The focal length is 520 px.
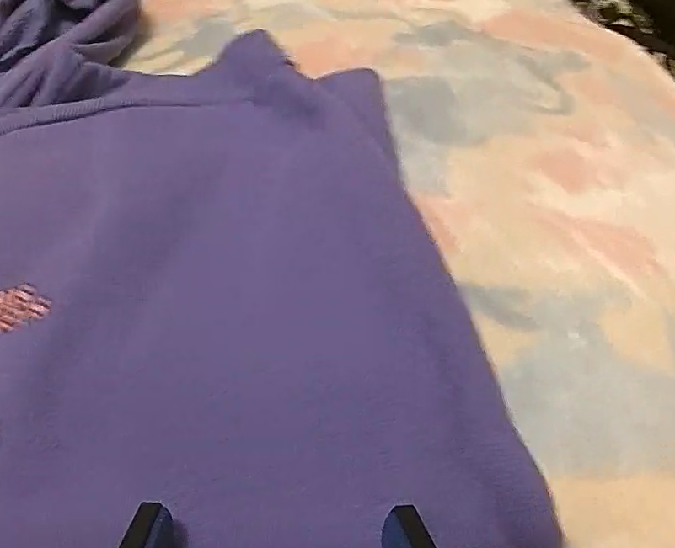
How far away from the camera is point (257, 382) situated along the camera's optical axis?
14.3cm

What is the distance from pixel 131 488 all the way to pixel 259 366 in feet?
0.165

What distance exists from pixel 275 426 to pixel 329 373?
22 mm

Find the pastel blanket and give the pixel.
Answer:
(634, 321)

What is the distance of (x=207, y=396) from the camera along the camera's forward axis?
5.49 inches

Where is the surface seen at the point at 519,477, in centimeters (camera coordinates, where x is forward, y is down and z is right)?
(12.8, 5.3, 5.1)

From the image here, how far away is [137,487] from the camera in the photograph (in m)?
0.120

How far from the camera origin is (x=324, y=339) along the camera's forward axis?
153mm

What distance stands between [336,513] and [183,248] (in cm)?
10.3

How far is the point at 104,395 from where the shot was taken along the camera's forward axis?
137 millimetres

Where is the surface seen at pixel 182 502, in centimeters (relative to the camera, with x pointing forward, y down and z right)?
(11.9, 5.8, -3.9)

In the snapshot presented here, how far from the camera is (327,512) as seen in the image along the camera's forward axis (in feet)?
0.393

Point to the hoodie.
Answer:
[152, 321]

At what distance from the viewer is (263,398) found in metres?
0.140

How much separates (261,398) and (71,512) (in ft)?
0.204

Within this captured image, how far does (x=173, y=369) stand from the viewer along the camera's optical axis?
0.144 metres
